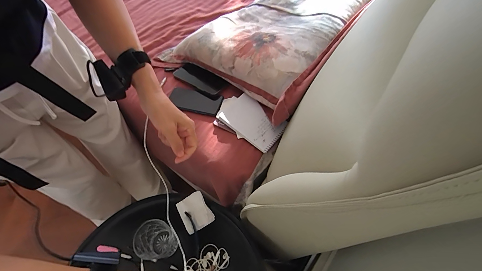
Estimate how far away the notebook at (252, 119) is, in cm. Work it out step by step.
Endpoints: (223, 102), (278, 139)
True span ~ 16.6 cm
Span in the image = sqrt((278 - 223)**2 + (139 - 102)**2) = 66 px
Focal length ~ 230 px
Distance = focal length * true span / span in the image = 230 * 16.6 / 66 = 57.8 cm
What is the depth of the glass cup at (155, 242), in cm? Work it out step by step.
Endpoints: (132, 243), (178, 243)
True span ~ 11.0 cm
Span in the image = 178 - 132 = 46 px
Distance = focal length * true span / span in the image = 230 * 11.0 / 46 = 55.0 cm
